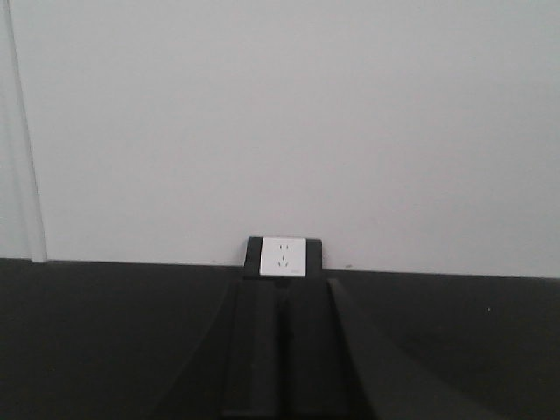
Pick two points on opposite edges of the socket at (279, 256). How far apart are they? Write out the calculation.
True size ≈ 8.5 cm
Edges: (261, 256), (306, 257)
Size in pixels = sqrt((306 - 261)^2 + (257 - 256)^2) = 45 px
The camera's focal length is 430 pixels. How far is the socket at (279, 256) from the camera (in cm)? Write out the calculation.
Distance from the camera = focal length * true size / size in pixels = 430 * 8.5 / 45 = 81.2 cm
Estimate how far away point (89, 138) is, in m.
0.835
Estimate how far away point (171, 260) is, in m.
0.899
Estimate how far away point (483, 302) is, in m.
0.766
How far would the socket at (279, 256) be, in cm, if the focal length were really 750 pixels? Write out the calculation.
Distance from the camera = focal length * true size / size in pixels = 750 * 8.5 / 45 = 141.7 cm
